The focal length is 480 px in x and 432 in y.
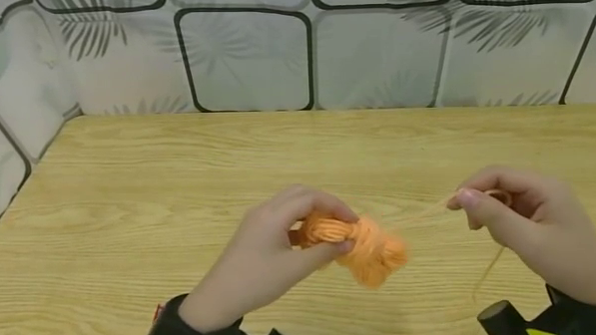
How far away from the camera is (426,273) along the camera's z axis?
1.762ft

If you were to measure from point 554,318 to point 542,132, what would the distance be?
456 mm

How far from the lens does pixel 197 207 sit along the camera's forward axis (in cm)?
61.7

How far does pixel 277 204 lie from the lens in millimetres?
337

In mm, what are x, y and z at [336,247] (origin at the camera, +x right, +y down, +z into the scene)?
(28, 65, 353)

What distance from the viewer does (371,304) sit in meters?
0.507

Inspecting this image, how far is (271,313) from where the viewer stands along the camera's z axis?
51.0 centimetres

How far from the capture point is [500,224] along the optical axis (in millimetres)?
291

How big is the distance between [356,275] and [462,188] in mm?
120

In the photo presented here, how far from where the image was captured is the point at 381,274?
15.03 inches

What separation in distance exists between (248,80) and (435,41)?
28.4cm

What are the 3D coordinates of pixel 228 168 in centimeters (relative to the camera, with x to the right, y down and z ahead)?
(-9.5, 0.1, 66.5)

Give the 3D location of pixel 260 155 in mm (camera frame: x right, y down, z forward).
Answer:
(-52, -20, 683)

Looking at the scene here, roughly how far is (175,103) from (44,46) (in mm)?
203

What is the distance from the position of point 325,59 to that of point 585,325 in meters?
0.504

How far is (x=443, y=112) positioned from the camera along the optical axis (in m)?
0.735

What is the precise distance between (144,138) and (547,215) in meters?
0.592

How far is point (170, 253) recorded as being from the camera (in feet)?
1.869
